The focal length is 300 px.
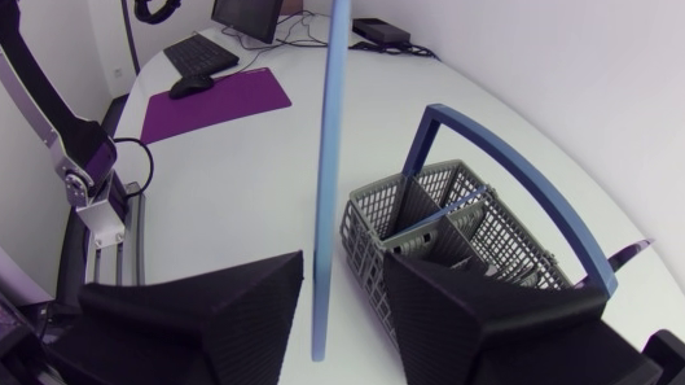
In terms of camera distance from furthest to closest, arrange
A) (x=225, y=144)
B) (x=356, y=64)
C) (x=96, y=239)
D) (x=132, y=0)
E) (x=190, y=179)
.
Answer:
(x=132, y=0) → (x=356, y=64) → (x=225, y=144) → (x=190, y=179) → (x=96, y=239)

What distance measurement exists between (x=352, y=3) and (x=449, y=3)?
69.6 centimetres

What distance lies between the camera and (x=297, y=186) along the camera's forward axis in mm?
452

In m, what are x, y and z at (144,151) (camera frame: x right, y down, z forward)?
(-0.402, -0.080, 0.496)

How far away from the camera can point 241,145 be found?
517 millimetres

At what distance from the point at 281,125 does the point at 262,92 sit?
157mm

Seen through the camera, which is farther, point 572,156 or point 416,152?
point 572,156

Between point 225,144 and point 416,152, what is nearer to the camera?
point 416,152

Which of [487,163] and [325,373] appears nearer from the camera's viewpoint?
[325,373]

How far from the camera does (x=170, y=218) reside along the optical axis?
1.283ft

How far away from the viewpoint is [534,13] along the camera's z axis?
52.0 cm

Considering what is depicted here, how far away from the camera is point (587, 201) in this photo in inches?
18.12

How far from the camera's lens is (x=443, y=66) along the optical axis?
864mm

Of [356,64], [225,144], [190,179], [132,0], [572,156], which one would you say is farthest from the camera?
[132,0]

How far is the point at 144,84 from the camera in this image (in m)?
0.71

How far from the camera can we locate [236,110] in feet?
1.96

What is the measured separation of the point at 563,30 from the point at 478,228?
0.57 metres

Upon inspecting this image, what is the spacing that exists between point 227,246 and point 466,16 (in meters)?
0.88

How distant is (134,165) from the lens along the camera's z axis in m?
0.47

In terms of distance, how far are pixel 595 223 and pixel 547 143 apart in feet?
0.84

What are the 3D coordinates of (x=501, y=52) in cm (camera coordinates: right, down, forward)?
(44.5, -38.7, 66.8)

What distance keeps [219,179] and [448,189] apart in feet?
1.15

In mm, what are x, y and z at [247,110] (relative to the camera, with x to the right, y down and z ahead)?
(-206, -176, 602)
